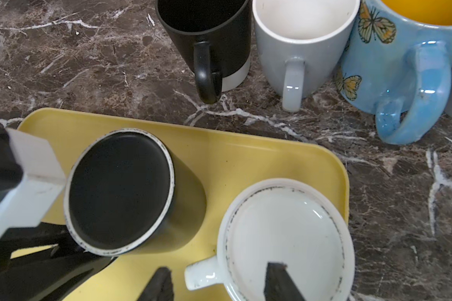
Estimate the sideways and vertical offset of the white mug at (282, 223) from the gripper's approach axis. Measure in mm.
41 right, 33 down
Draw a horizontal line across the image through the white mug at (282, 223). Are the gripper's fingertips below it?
yes
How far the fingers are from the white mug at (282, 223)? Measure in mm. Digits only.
77
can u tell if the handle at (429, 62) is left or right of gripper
right
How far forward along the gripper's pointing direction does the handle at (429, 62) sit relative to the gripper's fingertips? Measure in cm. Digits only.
10.0
